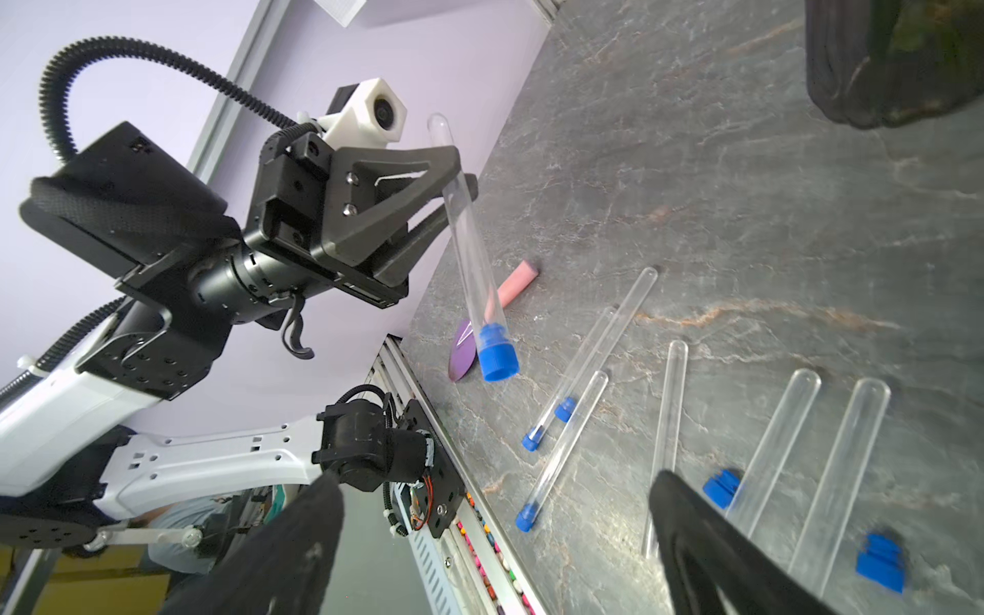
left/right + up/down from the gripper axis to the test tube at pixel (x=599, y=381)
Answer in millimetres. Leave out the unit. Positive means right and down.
97, 122
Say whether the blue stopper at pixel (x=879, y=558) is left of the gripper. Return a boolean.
False
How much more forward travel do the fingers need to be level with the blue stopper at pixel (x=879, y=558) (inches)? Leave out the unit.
1.6
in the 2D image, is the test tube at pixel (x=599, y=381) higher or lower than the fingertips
Higher
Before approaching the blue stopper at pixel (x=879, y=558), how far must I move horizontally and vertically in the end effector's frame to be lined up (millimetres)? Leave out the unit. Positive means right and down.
193, 99
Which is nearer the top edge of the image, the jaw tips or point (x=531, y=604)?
The jaw tips
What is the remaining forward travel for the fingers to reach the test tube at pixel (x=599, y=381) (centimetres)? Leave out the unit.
19.7
